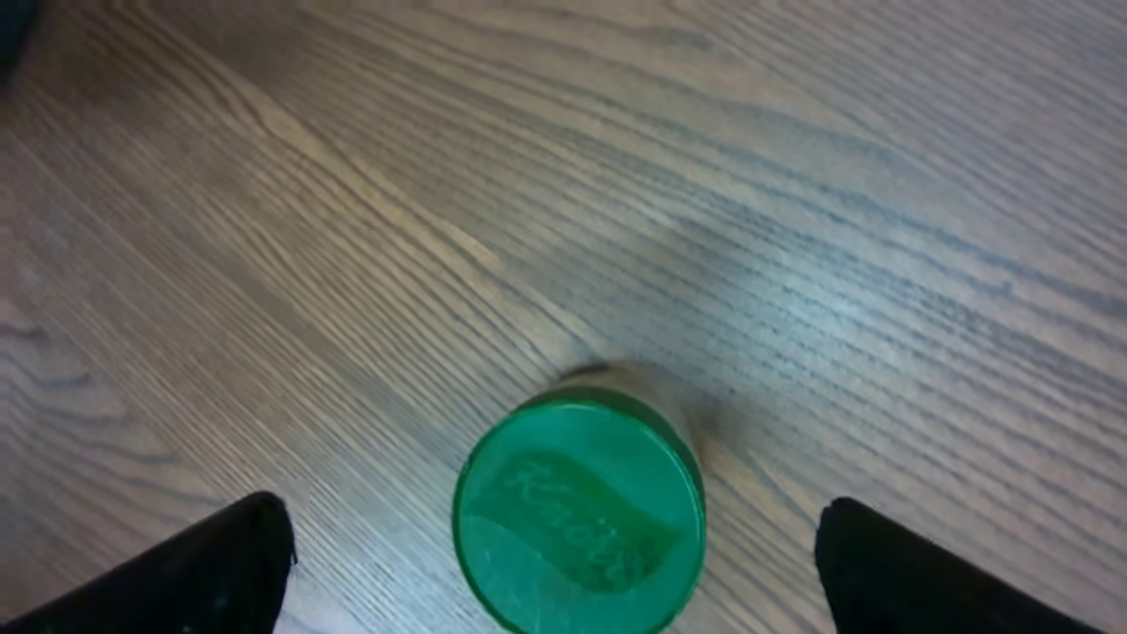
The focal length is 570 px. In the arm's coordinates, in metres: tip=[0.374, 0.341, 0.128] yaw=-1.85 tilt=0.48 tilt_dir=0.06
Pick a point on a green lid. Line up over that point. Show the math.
Green lid: pixel (581, 492)
Going straight down, the gripper lands at: (591, 458)
Gap right in the image ≈ -0.003 m
Gap up in the image ≈ -0.008 m
Image right, in the arm's axes = (cos(yaw), sin(yaw)) = (cos(-1.85), sin(-1.85)) = (-0.276, -0.961)
Image up, in the arm's axes = (-sin(yaw), cos(yaw)) = (0.961, -0.276)
Move = gap right · image right + gap up · image up = -0.003 · (-0.276, -0.961) + (-0.008) · (0.961, -0.276) = (-0.007, 0.005) m
Target = tip + move = (0.374, 0.341) + (-0.007, 0.005) = (0.367, 0.346) m
Distance to move = √((-0.007)² + 0.005²) = 0.009 m
Lined up to begin with (within 0.02 m)? 0.009 < 0.02, so yes
